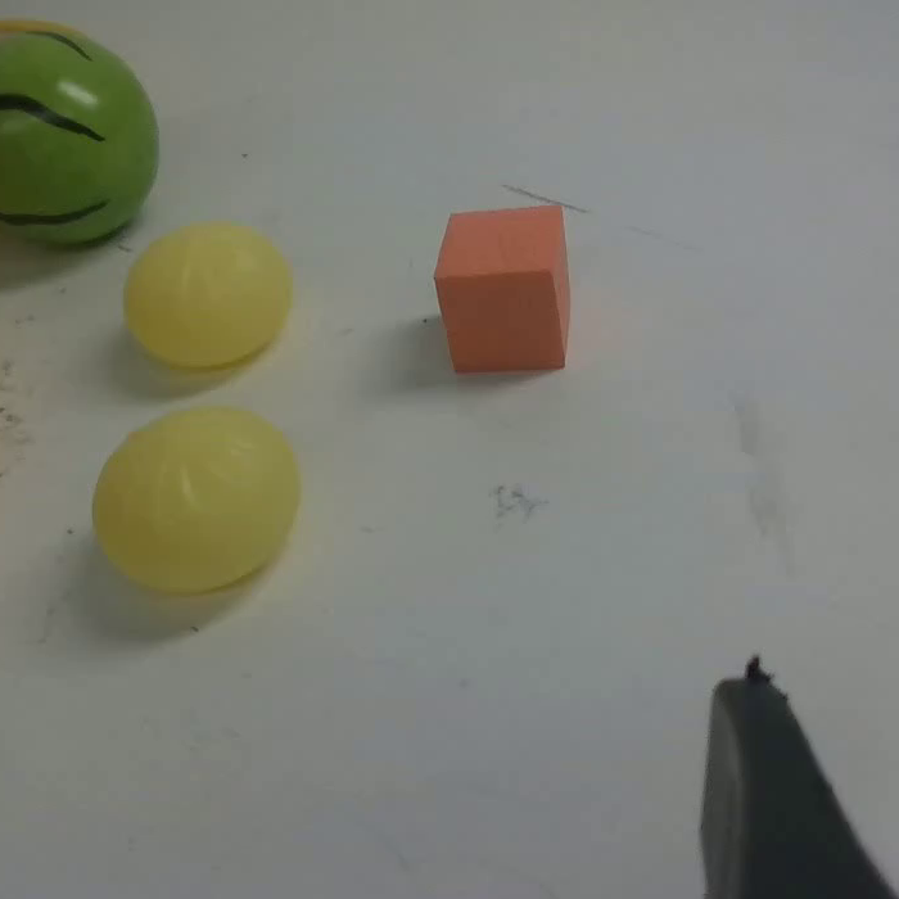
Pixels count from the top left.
With pixel x increasing to the right, is the pale yellow dome-shaped bun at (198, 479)'s x-coordinate minus the image centre's x positive or negative?
(1) positive
(2) negative
-> (2) negative
Seen through the front of a slide of this image, which side holds the pale yellow dome-shaped bun, right or left?
(1) left
(2) right
-> (1) left
